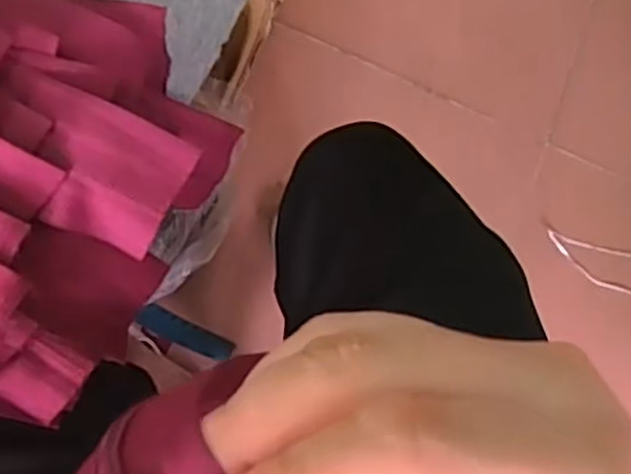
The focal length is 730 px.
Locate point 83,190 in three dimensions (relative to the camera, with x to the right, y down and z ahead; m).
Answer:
(-0.071, -0.014, 0.237)

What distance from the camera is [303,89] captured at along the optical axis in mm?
1008

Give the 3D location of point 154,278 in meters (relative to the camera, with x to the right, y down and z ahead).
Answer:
(-0.057, 0.015, 0.272)

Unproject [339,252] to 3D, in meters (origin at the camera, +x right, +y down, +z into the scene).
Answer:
(0.019, 0.011, 0.522)

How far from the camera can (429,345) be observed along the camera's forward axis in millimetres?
147

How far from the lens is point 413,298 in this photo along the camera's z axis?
20.11 inches

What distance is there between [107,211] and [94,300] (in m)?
0.036

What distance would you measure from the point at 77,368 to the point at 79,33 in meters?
0.110

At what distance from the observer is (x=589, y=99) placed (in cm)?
105.7

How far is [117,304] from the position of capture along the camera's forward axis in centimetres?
26.3

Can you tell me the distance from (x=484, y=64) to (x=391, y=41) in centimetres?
14.5

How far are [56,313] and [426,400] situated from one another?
15.6 cm

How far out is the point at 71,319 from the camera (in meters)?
0.251

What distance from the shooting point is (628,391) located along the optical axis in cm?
99.6

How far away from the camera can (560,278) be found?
1016mm

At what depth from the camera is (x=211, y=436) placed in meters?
0.142
